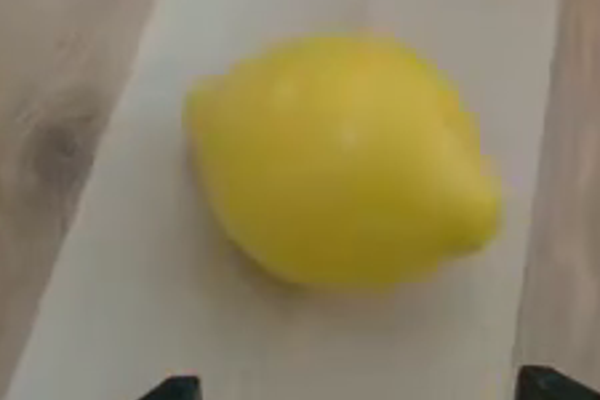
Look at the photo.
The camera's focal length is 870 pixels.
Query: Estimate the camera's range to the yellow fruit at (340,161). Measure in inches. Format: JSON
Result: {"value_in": 5.5}
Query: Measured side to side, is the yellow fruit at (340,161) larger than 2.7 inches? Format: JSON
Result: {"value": false}
